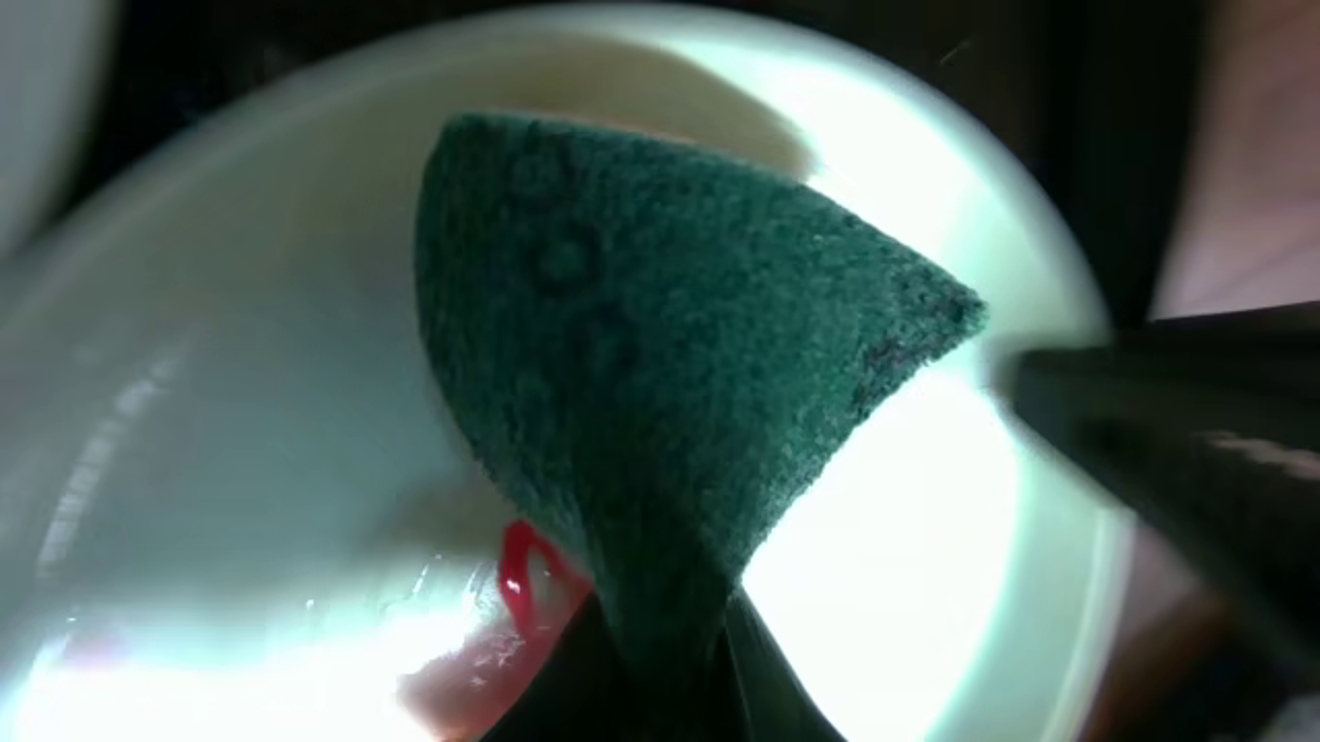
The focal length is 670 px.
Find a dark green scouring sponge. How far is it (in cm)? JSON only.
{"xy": [681, 320], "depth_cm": 7.4}
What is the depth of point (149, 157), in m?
0.079
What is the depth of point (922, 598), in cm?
15.2
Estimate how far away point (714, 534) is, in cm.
7.2
